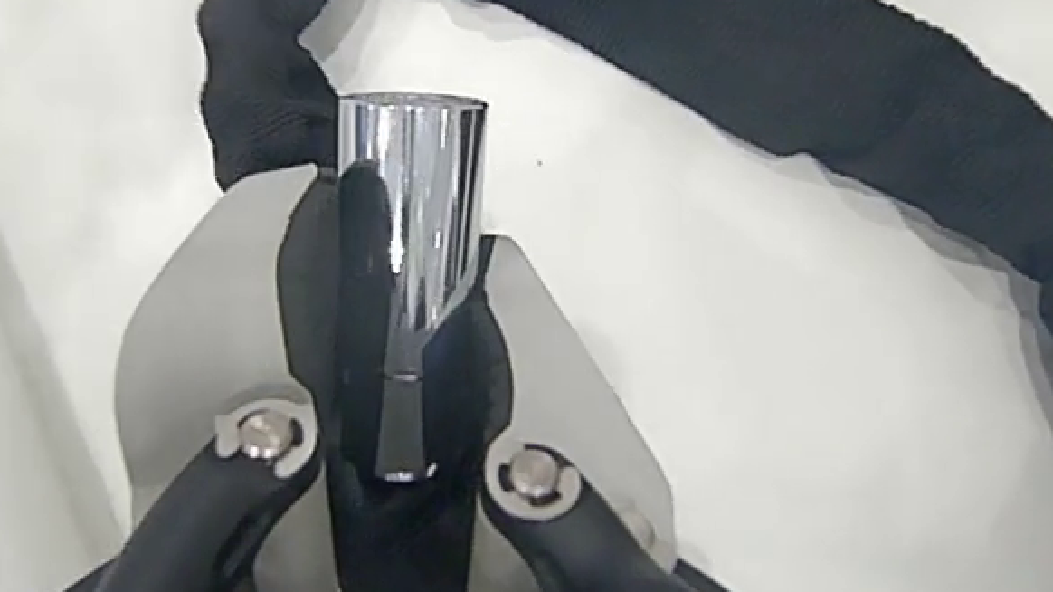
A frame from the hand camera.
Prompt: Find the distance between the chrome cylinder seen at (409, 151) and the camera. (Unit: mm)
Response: Approx. 112 mm

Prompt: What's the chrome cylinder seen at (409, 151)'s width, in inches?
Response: Approx. 0.7 in

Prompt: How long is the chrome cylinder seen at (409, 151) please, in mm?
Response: Approx. 49 mm

